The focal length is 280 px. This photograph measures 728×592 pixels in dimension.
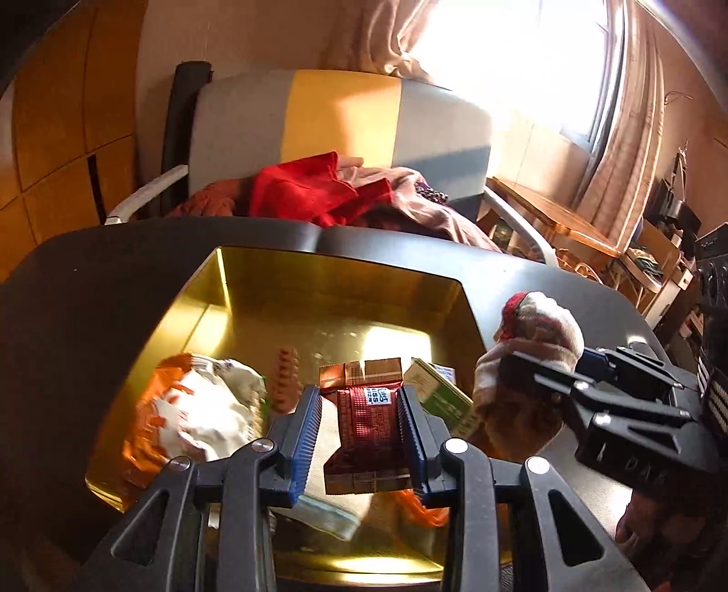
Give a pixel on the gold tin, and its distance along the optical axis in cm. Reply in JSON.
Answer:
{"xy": [346, 269], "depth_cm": 29.6}

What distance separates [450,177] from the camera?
2.901 feet

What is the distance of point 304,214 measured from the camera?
0.597 meters

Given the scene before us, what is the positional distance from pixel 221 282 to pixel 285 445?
0.887 ft

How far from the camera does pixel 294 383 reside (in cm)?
20.6

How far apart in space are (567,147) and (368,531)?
1.791 metres

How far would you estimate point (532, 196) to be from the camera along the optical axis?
3.316ft

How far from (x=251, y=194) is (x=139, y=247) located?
0.363 meters

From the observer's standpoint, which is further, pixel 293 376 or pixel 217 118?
pixel 217 118

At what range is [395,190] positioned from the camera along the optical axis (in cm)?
62.8

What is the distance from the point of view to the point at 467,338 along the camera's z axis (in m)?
0.256

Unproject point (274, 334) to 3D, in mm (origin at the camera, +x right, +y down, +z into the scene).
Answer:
(-83, 15, 270)

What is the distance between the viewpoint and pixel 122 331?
24.5cm

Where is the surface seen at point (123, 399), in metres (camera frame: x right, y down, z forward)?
(-0.169, 0.058, 0.142)

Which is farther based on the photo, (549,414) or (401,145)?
(401,145)

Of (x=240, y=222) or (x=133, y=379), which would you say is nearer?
(x=133, y=379)

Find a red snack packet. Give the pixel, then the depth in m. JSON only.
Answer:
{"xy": [364, 424], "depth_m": 0.107}

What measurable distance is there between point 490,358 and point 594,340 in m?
0.406

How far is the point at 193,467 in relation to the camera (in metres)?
0.063
